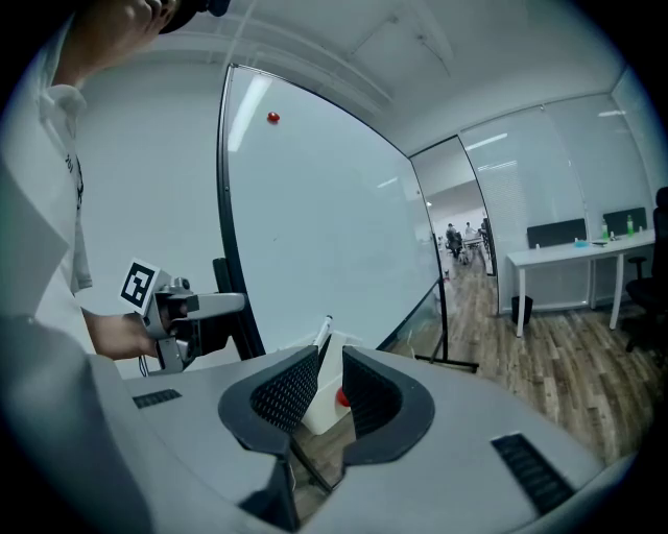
Does pixel (288, 333) appear deeper in the image than pixel (462, 294)?
no

Let me know the depth of pixel (362, 369). Tell me briefly.
Around 7.7 centimetres.

Depth to pixel (364, 285), please. Tell me briefly.
That's 45.6 centimetres.

For this image, determine the depth of pixel (405, 371). Tell me briefly.
Maybe 6.8 centimetres.

